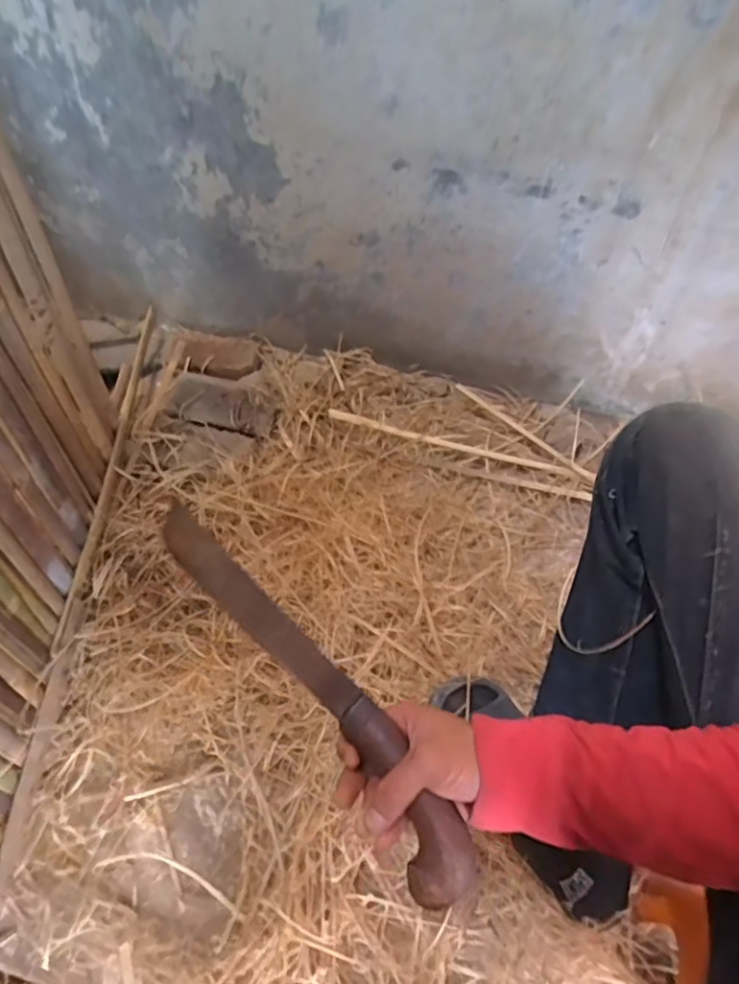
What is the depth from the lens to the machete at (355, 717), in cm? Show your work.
Edges: (177, 502), (458, 901)
Real size parallel to the image plane ~ 39.5 cm
Size in pixels = sqrt((458 - 177)**2 + (901 - 502)**2) = 488 px
Focal length ~ 580 px
Distance from the camera = focal length * real size / size in pixels = 580 * 39.5 / 488 = 46.9 cm
